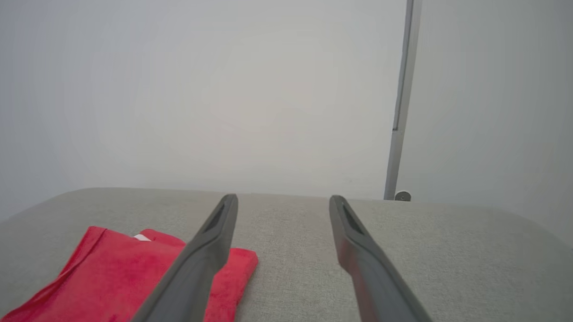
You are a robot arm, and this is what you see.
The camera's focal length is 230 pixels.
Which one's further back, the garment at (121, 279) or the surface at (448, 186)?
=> The surface at (448, 186).
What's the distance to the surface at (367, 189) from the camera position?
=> 65.2 centimetres.
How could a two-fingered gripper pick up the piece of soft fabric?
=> Pinch a fold and lift gently
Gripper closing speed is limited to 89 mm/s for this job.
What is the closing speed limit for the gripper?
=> 89 mm/s
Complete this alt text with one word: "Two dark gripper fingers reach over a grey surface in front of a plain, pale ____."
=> Wall
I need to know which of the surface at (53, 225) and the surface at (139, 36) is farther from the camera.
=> The surface at (139, 36).
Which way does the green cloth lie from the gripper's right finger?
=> There is no green cloth; the one to the left is red.
